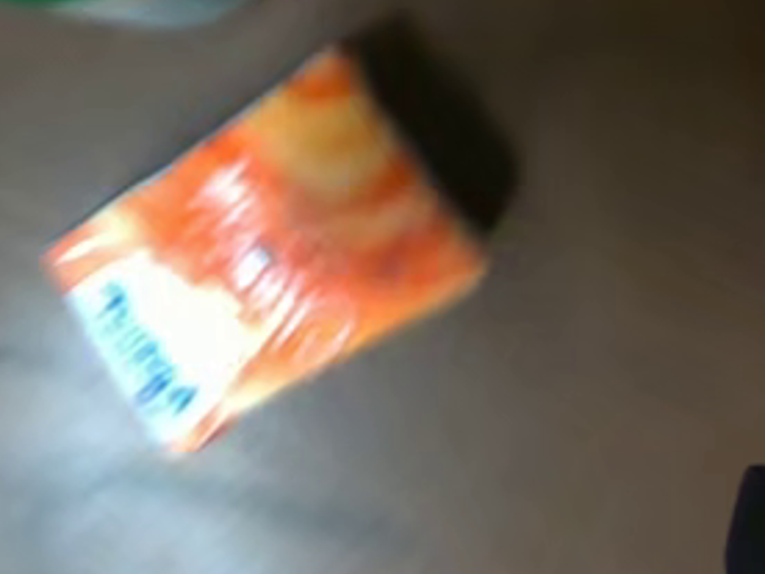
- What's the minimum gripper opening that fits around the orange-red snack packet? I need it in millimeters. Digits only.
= 47
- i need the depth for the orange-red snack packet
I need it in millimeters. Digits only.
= 169
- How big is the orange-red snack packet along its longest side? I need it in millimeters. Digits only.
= 72
